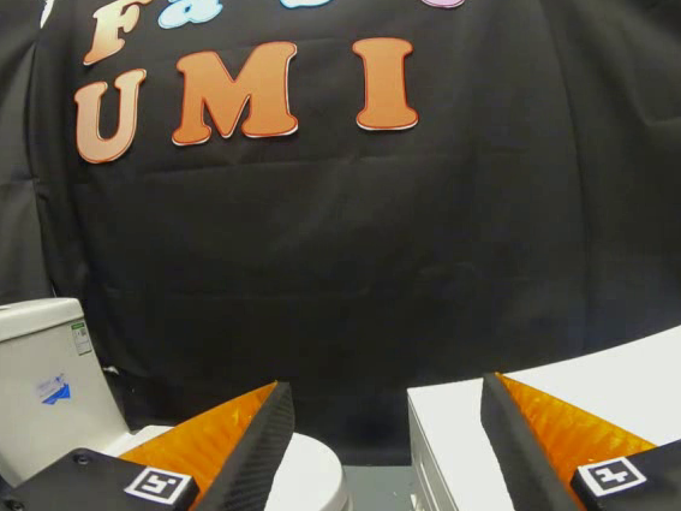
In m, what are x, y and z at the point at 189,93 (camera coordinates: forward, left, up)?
(1.175, 0.553, 0.630)

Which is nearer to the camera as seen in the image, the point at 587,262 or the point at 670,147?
the point at 670,147

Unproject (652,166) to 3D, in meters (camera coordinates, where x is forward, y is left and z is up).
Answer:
(0.865, -0.947, 0.289)

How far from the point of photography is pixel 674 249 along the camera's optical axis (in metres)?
0.836

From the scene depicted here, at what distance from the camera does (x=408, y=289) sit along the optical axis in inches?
47.51

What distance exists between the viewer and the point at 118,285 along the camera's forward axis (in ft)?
4.282

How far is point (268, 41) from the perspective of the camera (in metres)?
1.137

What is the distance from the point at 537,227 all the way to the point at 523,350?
488 millimetres

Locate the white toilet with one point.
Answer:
(88, 429)

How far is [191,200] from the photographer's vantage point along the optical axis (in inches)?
48.22

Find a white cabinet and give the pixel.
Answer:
[628, 406]

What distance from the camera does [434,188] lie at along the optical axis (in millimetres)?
1167

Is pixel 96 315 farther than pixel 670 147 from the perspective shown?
Yes

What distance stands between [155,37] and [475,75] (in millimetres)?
1237

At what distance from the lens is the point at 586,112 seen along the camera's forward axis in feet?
3.428

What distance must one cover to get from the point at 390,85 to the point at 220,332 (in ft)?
3.628

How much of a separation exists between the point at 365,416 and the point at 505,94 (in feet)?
4.499

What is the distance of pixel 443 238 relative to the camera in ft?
3.882
